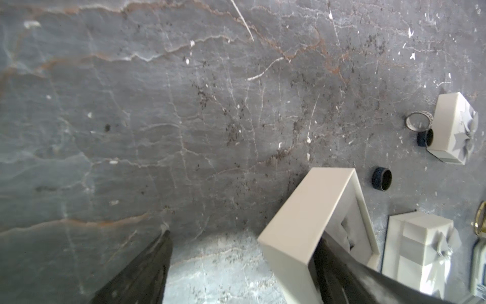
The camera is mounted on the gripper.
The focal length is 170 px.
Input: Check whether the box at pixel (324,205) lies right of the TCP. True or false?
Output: True.
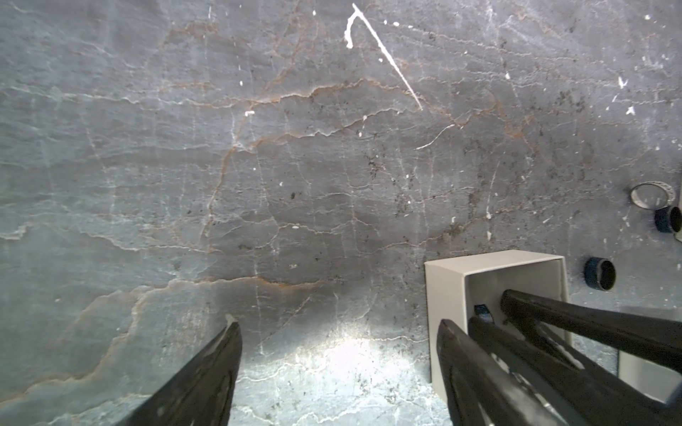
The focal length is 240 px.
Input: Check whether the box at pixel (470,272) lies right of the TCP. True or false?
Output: True.
